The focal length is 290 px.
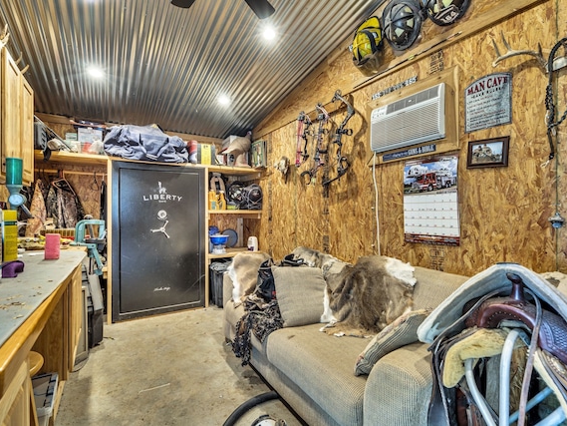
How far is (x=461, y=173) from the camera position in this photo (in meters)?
1.90

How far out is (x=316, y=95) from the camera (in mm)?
3260

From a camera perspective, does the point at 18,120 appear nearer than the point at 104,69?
Yes

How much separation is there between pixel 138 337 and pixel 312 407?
227cm

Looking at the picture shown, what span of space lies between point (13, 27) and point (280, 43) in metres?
2.15

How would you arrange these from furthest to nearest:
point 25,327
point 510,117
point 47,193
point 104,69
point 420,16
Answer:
point 47,193
point 104,69
point 420,16
point 510,117
point 25,327

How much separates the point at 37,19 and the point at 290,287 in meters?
2.86

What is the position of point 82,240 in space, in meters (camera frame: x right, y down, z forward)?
(-2.05, 0.28, 2.98)

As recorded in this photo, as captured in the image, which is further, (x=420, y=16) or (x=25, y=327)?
(x=420, y=16)

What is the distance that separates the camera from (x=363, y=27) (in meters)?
2.46

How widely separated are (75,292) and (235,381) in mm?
1313

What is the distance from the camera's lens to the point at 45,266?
1.51 meters

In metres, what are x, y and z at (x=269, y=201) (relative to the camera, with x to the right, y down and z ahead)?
(-0.20, -0.18, 4.27)

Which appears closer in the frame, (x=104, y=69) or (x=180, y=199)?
(x=104, y=69)

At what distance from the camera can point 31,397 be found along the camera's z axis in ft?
3.99

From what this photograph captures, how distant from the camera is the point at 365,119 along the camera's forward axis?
103 inches

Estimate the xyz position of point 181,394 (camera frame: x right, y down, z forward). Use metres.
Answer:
(-0.73, 1.31, 2.10)

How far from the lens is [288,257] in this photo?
2.92 metres

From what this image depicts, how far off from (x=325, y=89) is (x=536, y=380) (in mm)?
2957

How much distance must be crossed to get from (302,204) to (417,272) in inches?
69.2

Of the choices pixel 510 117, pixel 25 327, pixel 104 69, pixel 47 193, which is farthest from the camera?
pixel 47 193

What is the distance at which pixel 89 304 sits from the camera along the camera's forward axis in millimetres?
2819

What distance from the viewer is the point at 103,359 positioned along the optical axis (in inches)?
104
